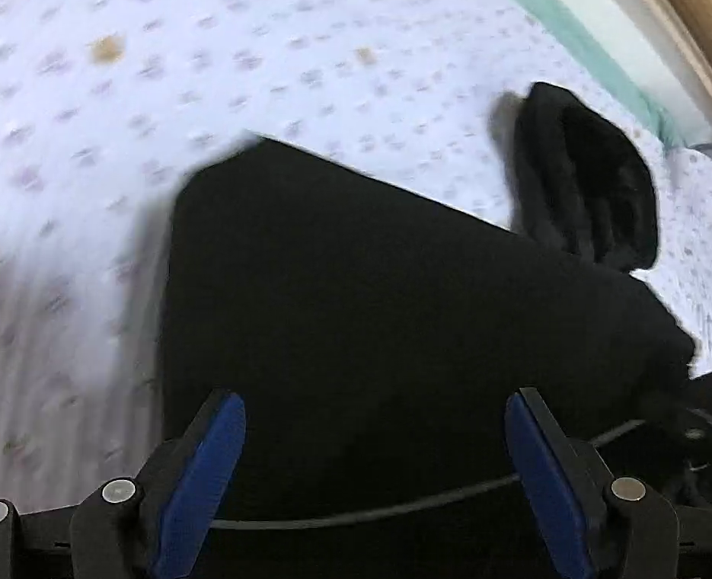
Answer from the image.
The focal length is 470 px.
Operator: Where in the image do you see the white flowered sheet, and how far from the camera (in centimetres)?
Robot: [49, 55], 21 cm
